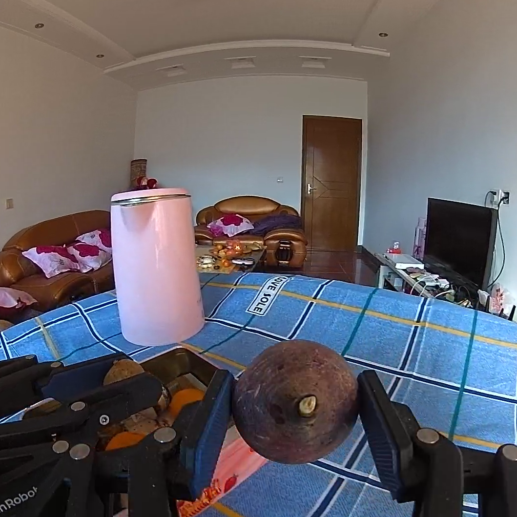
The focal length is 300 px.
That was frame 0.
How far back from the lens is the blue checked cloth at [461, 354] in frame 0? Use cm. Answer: about 33.0cm
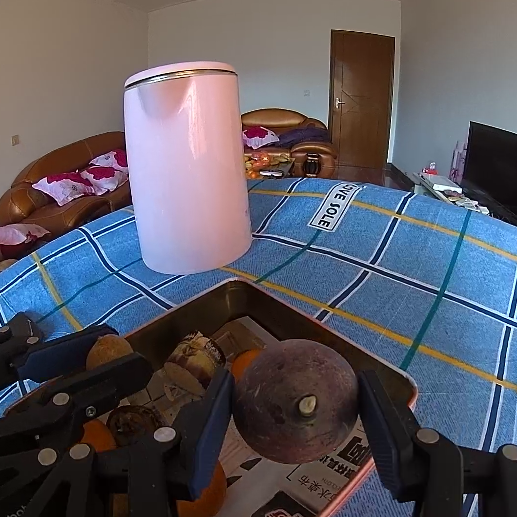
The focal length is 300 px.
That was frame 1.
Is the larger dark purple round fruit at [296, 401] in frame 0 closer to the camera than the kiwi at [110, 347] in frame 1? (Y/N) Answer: Y
